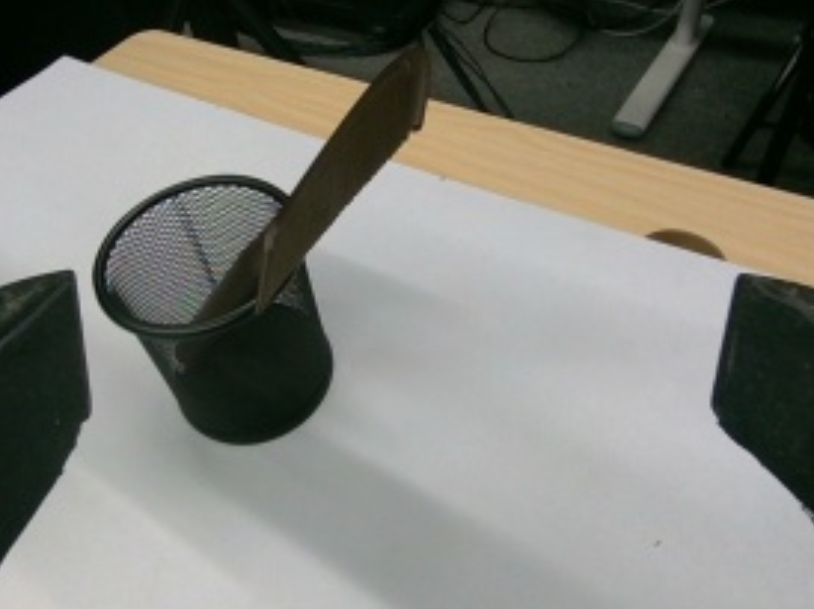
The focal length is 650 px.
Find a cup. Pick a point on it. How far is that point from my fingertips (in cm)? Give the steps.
Where the fingertips would meet: at (391, 288), depth ≈ 11.2 cm
Cup: at (242, 363), depth ≈ 26.4 cm
Forward = object depth − fingertip depth = 26.4 − 11.2 = 15.2 cm
Right of the fingertips ≈ -4.9 cm
Down from the fingertips ≈ 3.9 cm
Straight-line distance = √(forward² + right² + down²) = √(15.2² + (-4.9)² + 3.9²) = 16.4 cm
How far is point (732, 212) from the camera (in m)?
0.39
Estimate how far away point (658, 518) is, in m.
0.26
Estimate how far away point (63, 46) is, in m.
1.45
